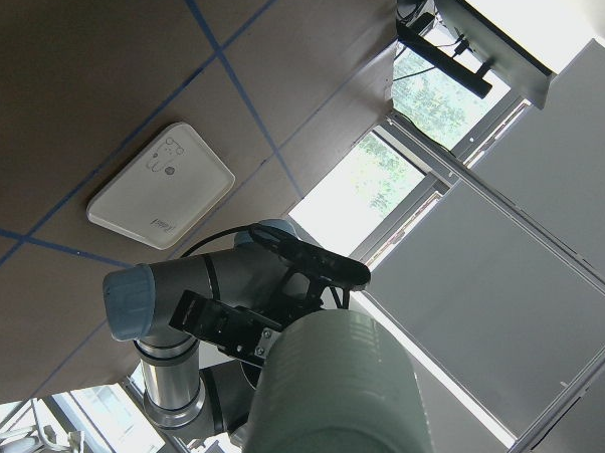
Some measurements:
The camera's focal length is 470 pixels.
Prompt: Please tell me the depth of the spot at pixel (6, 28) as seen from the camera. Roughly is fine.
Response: about 46 cm

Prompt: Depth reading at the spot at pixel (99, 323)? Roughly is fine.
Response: about 106 cm

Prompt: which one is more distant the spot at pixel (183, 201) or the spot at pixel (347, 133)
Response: the spot at pixel (347, 133)

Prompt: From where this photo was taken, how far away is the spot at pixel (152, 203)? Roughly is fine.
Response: about 86 cm

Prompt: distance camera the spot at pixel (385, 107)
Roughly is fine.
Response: about 142 cm

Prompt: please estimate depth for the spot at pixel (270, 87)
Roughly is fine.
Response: about 88 cm

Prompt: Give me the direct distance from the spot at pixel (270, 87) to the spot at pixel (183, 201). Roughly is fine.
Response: about 28 cm

